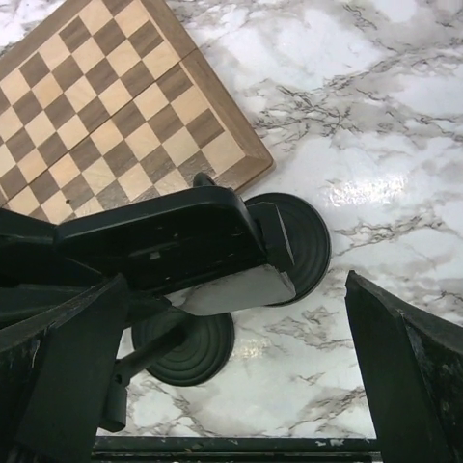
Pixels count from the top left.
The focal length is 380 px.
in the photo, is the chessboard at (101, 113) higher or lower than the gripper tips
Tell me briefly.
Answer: In the photo, the chessboard at (101, 113) appears higher than the gripper tips.
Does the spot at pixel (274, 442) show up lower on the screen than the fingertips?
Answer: Yes.
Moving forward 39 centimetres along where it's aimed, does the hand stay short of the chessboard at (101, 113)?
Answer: No.
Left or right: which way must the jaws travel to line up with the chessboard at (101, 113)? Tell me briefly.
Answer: With respect to the fingers, the chessboard at (101, 113) is located on the left.
